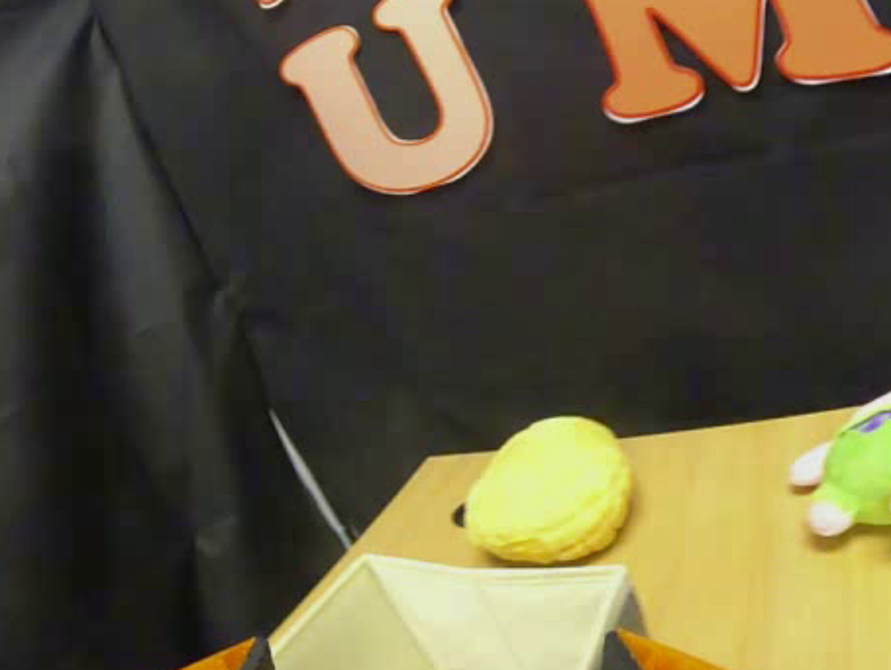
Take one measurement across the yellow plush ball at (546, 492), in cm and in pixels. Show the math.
Real span ≈ 15.4 cm
Edges: (468, 492), (632, 492)
Span in pixels = 632 − 468 = 164 px
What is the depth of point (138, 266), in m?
0.923
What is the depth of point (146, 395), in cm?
93.4
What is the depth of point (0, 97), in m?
0.790
